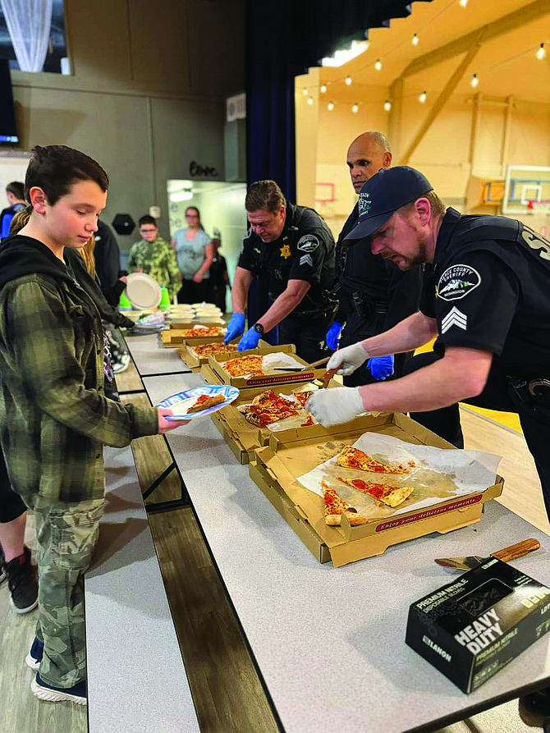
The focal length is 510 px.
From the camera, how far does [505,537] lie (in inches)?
44.1

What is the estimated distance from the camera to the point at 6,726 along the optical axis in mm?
1531

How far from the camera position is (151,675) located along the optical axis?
1154 mm

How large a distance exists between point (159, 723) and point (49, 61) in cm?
667

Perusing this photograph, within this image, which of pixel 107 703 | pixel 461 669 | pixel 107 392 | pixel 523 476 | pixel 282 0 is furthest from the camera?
pixel 282 0

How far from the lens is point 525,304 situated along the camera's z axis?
118cm

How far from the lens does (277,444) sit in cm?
135

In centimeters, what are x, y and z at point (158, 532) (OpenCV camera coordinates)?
(-57, 82, 250)

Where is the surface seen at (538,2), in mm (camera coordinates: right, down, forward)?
(2812, -3875, 5387)

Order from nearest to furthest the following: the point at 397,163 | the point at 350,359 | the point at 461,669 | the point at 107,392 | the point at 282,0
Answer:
the point at 461,669, the point at 350,359, the point at 107,392, the point at 282,0, the point at 397,163

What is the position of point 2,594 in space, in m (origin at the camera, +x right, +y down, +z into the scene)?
(-1.12, 0.93, 2.07)

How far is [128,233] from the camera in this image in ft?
20.2

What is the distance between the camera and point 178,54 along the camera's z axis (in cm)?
615

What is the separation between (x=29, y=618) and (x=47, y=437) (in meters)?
1.12

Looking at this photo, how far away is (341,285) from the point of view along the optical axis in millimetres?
2545

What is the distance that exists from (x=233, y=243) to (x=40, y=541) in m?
5.62

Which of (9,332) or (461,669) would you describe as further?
(9,332)

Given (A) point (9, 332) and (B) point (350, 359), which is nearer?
(A) point (9, 332)

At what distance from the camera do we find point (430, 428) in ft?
7.03

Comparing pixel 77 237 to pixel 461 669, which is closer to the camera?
pixel 461 669

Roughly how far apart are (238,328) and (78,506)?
1.53 m

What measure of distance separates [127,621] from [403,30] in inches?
273

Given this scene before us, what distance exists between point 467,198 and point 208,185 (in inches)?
218
